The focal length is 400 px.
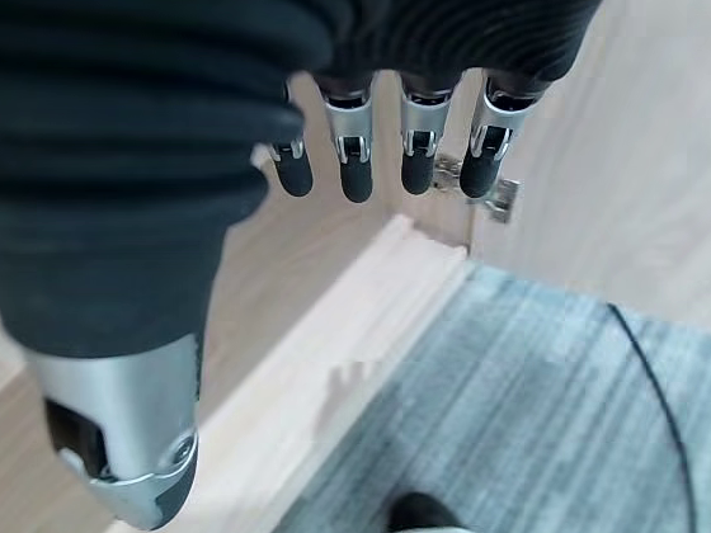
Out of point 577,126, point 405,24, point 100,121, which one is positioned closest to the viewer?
point 100,121

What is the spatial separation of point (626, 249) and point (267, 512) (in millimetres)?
414

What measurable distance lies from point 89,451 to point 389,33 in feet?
0.283

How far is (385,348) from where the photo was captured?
1.434 feet

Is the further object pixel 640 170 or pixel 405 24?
pixel 640 170

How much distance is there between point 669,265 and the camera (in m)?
0.374

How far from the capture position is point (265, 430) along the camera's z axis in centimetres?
40.4

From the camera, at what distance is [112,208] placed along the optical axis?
0.150ft

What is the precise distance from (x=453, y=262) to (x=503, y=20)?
42.6 centimetres

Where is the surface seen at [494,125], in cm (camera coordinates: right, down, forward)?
(4.4, -4.5, 13.1)

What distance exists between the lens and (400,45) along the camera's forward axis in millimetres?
72

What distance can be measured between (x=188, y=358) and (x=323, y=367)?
37.8 centimetres

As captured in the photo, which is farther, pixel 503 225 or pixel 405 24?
pixel 503 225

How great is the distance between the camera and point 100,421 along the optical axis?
0.061 metres

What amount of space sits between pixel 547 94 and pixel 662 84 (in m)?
0.068

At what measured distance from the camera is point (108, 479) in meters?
0.069

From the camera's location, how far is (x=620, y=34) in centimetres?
25.6

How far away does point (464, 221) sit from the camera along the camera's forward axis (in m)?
0.450

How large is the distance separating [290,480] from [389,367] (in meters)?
0.156

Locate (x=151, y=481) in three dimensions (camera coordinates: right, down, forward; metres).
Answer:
(-0.039, 0.041, 0.075)

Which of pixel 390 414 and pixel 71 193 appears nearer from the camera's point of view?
pixel 71 193

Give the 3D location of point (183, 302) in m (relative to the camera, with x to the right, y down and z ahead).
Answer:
(-0.026, 0.005, 0.059)

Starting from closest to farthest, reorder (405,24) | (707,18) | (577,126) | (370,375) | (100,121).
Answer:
(100,121) < (405,24) < (707,18) < (577,126) < (370,375)
